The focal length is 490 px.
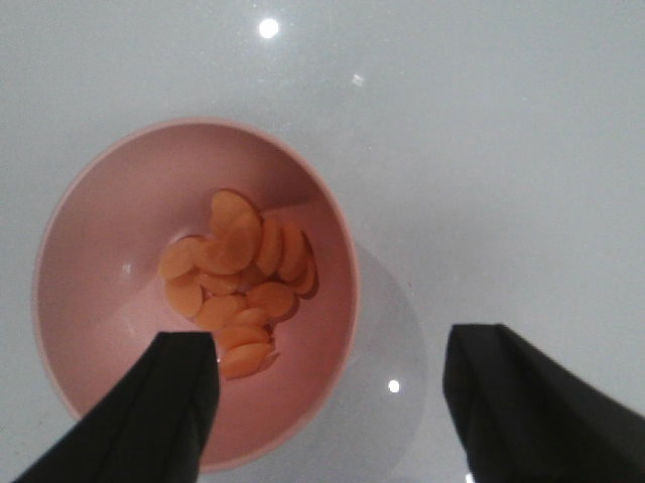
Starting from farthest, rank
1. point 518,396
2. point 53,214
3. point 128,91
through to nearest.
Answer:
point 128,91
point 53,214
point 518,396

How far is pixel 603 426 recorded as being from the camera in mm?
70

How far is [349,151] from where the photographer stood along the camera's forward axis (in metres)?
0.247

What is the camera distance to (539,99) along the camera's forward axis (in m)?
0.233

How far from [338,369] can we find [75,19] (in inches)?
9.84

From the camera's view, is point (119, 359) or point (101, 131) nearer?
point (119, 359)

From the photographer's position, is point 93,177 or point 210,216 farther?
point 210,216

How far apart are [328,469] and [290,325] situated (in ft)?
0.228

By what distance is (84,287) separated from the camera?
0.227 m

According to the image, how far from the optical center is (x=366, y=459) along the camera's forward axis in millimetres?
231

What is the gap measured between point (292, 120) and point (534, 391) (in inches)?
7.69

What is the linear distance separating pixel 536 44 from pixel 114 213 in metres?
0.211

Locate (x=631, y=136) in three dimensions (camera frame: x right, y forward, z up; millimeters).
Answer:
(139, 223, 42)

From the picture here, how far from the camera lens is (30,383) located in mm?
267

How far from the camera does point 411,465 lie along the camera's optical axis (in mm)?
227

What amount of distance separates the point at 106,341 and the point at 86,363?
15mm

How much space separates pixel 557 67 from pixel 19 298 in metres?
0.300

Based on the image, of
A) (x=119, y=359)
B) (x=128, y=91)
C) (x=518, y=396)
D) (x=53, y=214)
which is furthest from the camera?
(x=128, y=91)

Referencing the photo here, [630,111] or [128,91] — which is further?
[128,91]

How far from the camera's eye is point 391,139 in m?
0.244

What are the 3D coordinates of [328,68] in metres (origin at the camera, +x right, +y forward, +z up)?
(0.004, 0.254, 0.082)

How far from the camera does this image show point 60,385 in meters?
0.202

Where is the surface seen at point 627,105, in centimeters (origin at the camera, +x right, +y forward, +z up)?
(13.8, 22.5, 5.6)
